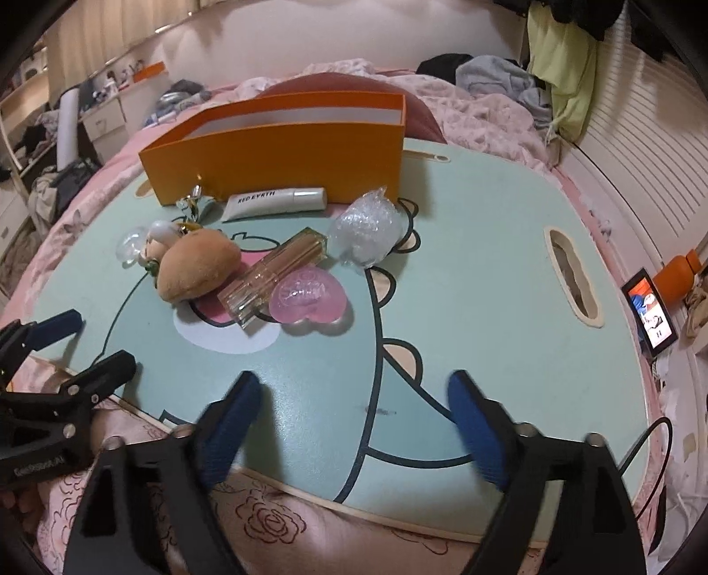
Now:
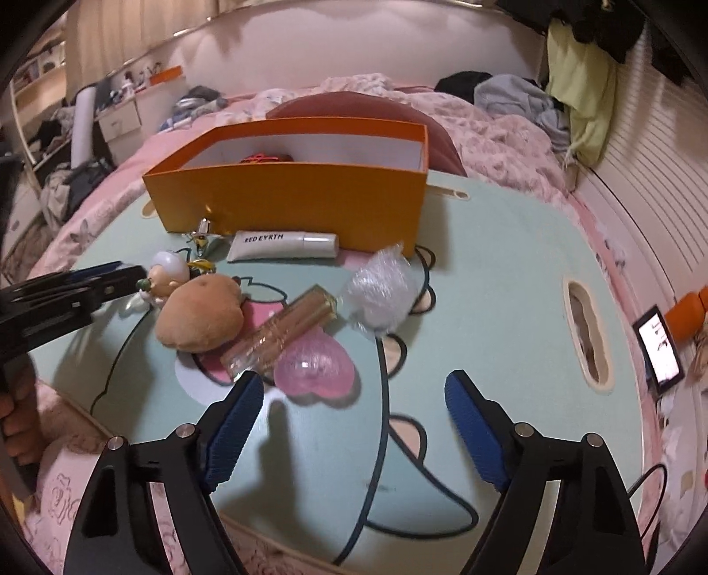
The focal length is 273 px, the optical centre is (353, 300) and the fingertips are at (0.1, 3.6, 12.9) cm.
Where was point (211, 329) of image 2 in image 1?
[206, 275]
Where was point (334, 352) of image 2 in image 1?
[326, 283]
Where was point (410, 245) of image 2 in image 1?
[393, 193]
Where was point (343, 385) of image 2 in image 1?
[336, 313]
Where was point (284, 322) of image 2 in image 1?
[278, 260]
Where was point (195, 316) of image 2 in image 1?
[189, 265]
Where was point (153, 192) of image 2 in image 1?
[148, 168]
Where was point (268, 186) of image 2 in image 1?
[259, 149]
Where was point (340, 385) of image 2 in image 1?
[333, 313]
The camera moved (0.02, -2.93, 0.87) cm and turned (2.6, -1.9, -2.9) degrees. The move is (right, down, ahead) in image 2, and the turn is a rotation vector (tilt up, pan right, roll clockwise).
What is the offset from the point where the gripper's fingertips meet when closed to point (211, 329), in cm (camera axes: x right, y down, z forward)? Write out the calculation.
Match in image 1: (206, 275)
Lens distortion: too large to triangulate
Depth by eye ~ 12.4 cm
Right of the camera ~ -7.2 cm
Down from the camera ~ 1.5 cm
From the fingertips = (right, down, depth) - fingertips = (-7.2, 1.5, 12.4) - (0.1, 3.6, 12.9) = (-7.3, -2.1, -0.5) cm
Between the fingers? no
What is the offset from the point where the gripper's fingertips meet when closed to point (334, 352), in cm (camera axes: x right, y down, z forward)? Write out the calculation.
Match in image 1: (326, 283)
Lens distortion: small
Corrected for the turn = (326, 283) rotated by (-2.6, 1.9, 2.9) degrees = (336, 294)
Disparity in y = 294 - 352 = -58 px
Pixels from centre = 294 - 300 = -6 px
Depth = (focal length * move down - pixels from centre * move ahead) / disparity = (273 * (-2.93) - (-6) * 0.87) / (-58) = (-799.89 - (-5.22)) / (-58) = -794.67 / (-58) = 13.7 cm
Right of the camera = (x - centre x) * depth / focal length = (334 - 353) * 13.7 / 273 = -1.0 cm
Down from the camera = (y - centre y) * depth / focal length = (352 - 300) * 13.7 / 273 = 2.6 cm
From the fingertips = (right, down, depth) - fingertips = (-1.0, 2.6, 13.7) - (0.1, 3.6, 12.9) = (-1.1, -1.0, 0.8) cm
Between the fingers? maybe
